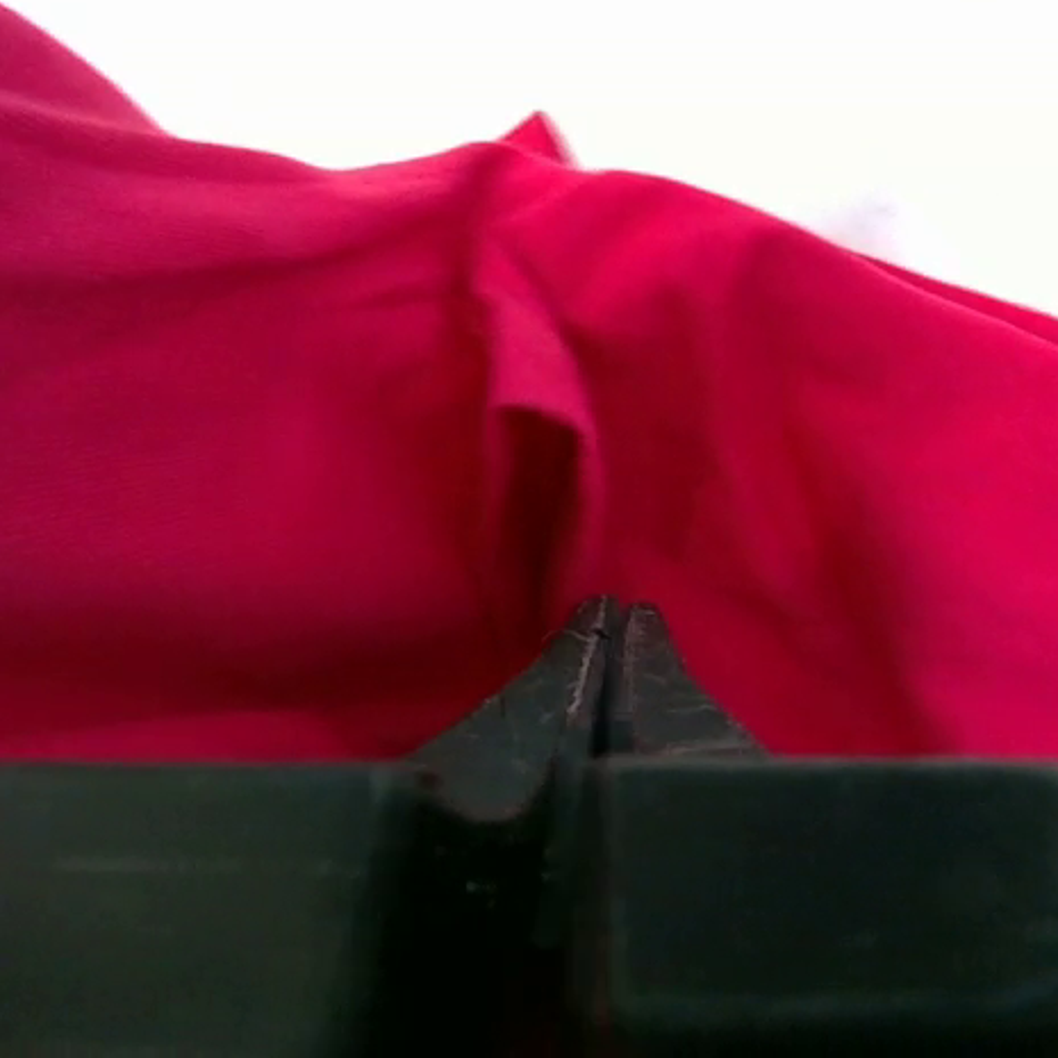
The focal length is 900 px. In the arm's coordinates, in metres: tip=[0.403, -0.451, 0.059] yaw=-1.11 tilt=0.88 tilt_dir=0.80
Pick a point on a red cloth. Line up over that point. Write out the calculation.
Red cloth: at (301, 433)
Where the gripper would land: (695, 590)
Error right in the picture: about -0.050 m
Error up in the picture: about 0.032 m
Picture right, in the arm's axes = (cos(yaw), sin(yaw)) = (cos(-1.11), sin(-1.11)) = (0.445, -0.896)
Picture up, in the arm's axes = (-sin(yaw), cos(yaw)) = (0.896, 0.445)
Move = error right * picture right + error up * picture up = -0.050 * (0.445, -0.896) + 0.032 * (0.896, 0.445) = (0.006, 0.059) m
Target = tip + move = (0.403, -0.451) + (0.006, 0.059) = (0.409, -0.392) m
Length of the move = sqrt(0.006^2 + 0.059^2) = 0.059 m
Lined up before the move (within 0.02 m)? 0.059 >= 0.02, so no
